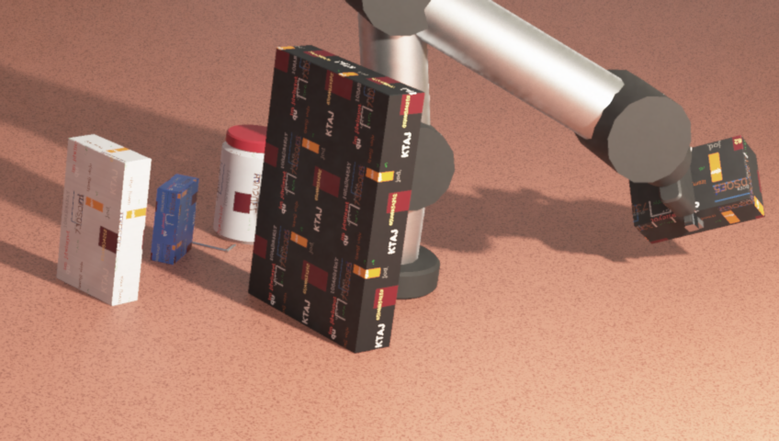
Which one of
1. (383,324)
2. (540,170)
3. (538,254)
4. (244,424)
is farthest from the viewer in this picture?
(540,170)

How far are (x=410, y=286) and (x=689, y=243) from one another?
1.709 ft

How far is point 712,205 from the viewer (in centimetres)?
257.8

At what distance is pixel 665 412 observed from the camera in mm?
2261

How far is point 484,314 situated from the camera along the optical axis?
2474 millimetres

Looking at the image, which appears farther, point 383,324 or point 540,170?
point 540,170

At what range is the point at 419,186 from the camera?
2450mm

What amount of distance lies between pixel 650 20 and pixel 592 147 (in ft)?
5.923

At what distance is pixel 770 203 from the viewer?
3067 millimetres

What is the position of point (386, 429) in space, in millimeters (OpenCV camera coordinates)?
(-3, 210, 2124)

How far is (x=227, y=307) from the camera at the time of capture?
2.389m

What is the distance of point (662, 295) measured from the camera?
2622 millimetres

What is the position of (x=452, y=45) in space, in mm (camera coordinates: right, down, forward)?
(71, -198, 2391)

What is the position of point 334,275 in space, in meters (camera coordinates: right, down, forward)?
(-0.060, 0.060, 2.315)

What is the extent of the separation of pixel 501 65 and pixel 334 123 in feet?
0.729

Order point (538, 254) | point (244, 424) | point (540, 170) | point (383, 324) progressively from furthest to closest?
point (540, 170) → point (538, 254) → point (383, 324) → point (244, 424)

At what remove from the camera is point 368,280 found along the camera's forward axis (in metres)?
2.282

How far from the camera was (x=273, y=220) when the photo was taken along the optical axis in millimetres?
2387

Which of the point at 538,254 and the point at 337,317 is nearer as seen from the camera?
the point at 337,317

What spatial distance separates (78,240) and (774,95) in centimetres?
170.8

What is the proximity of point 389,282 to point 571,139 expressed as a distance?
1.015 m

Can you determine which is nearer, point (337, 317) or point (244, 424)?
point (244, 424)

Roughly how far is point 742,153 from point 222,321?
2.260 feet
